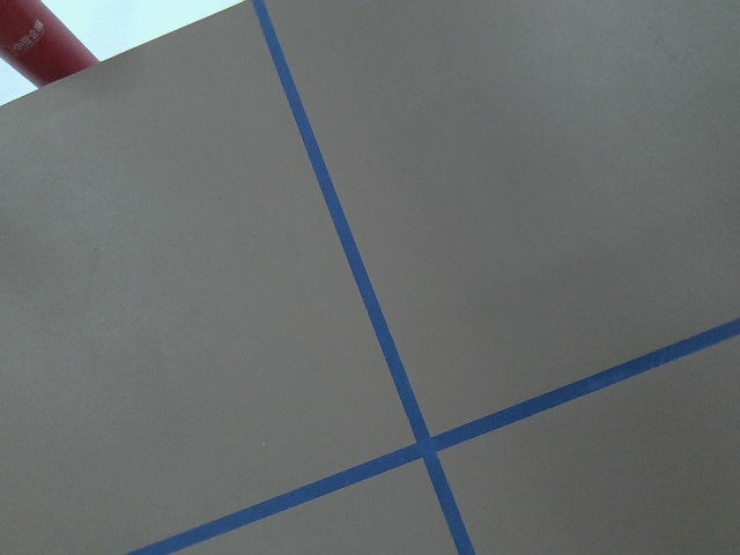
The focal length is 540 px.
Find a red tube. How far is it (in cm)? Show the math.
Location: (39, 46)
Edge pixels: (12, 66), (58, 21)
Apparent size = sqrt((58 - 12)^2 + (66 - 21)^2) = 64 px
Physical size: about 6.0 cm
Depth = focal length * physical size / apparent size = 540 * 6.0 / 64 = 50.6 cm
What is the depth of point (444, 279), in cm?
39.1
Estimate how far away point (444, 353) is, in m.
0.378
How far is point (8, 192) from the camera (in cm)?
45.8
